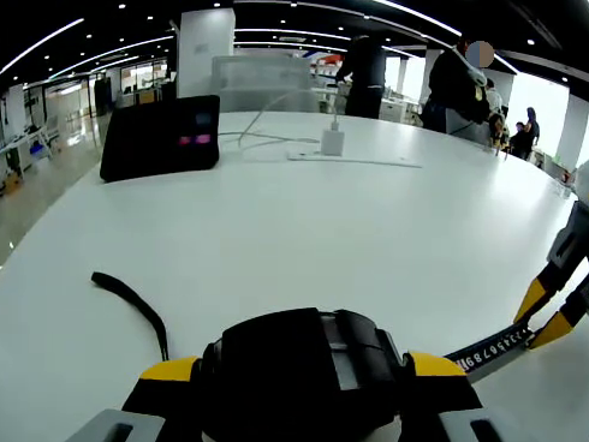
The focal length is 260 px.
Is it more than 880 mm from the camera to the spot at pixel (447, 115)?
Yes
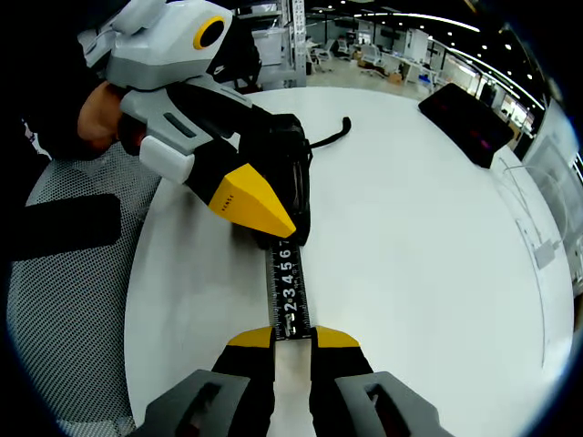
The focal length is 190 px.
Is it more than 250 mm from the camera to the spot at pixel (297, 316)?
No
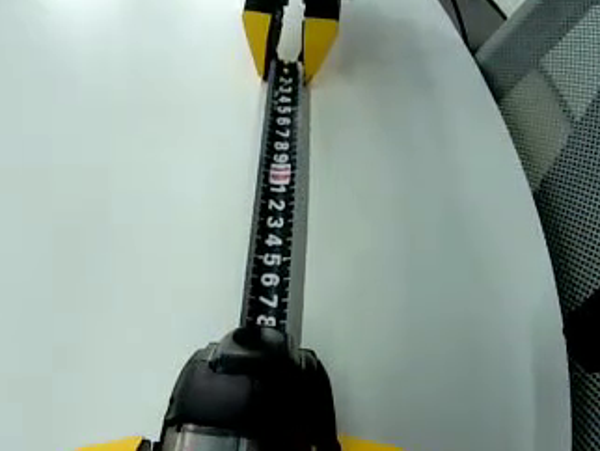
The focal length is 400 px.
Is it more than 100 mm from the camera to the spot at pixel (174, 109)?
Yes
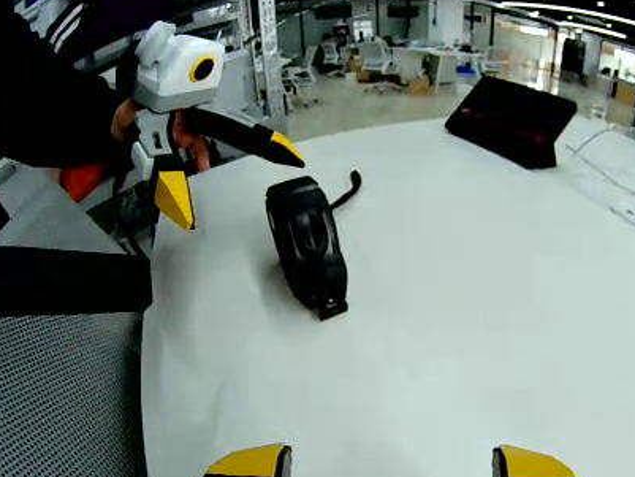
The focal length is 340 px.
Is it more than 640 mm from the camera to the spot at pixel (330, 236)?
No
